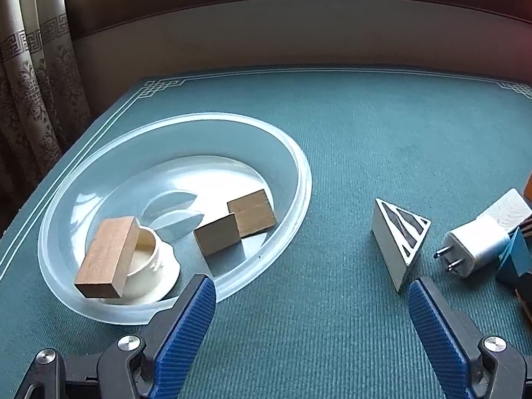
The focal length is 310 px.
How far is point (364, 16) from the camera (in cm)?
48.2
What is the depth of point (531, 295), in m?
0.14
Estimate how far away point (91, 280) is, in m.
0.14
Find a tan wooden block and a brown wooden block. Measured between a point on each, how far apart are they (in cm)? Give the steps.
Tan wooden block: pixel (254, 211), depth ≈ 22.1 cm
Brown wooden block: pixel (103, 269), depth ≈ 14.2 cm
Gap in the image plane ≈ 7.9 cm
Depth gap = 22.1 − 14.2 = 7.9 cm
Total distance = √(gap in the image plane² + depth gap²) = √(7.9² + 7.9²) = 11.2 cm
